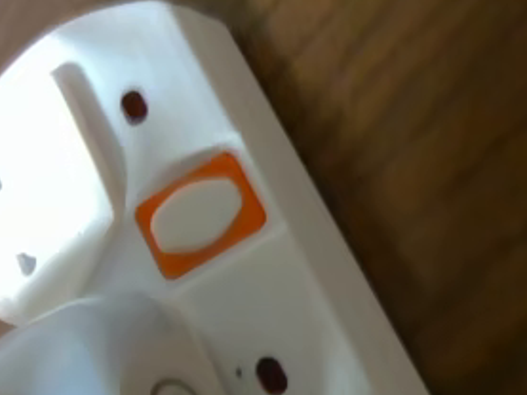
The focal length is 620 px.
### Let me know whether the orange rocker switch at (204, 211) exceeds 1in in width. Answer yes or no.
no

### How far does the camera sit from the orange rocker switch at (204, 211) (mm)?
about 108mm

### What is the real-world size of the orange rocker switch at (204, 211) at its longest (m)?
about 0.022m

